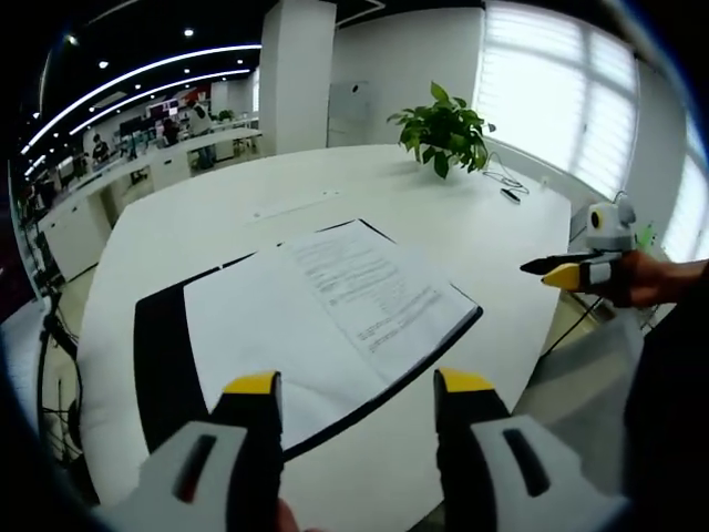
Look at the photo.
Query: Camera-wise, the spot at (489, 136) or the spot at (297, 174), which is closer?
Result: The spot at (297, 174) is closer.
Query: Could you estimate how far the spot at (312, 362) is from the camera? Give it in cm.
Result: Looks like 24.0 cm.
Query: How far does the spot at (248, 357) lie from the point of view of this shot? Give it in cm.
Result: Looks like 23.7 cm.
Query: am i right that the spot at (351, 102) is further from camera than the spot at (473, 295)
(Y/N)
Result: Y
